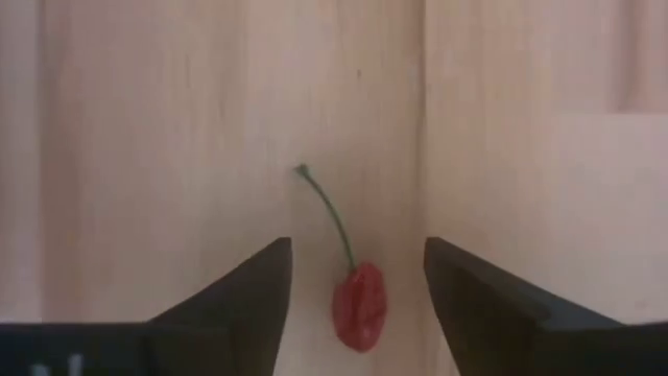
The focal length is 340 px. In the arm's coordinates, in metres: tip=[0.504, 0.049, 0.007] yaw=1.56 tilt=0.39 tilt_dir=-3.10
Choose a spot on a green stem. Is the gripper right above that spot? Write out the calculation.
Green stem: at (336, 218)
Going straight down, the gripper lands at: (360, 243)
Gap right in the image ≈ -0.008 m
Gap up in the image ≈ 0.009 m
Image right, in the arm's axes = (cos(yaw), sin(yaw)) = (cos(1.56), sin(1.56)) = (0.011, 1.000)
Image up, in the arm's axes = (-sin(yaw), cos(yaw)) = (-1.000, 0.011)
Move = gap right * image right + gap up * image up = -0.008 * (0.011, 1.000) + 0.009 * (-1.000, 0.011) = (-0.009, -0.008) m
Goal = tip + move = (0.504, 0.049) + (-0.009, -0.008) = (0.495, 0.041) m
Length of the move = sqrt((-0.009)^2 + (-0.008)^2) = 0.012 m
Lined up (within 0.02 m)? 0.012 < 0.02, so yes
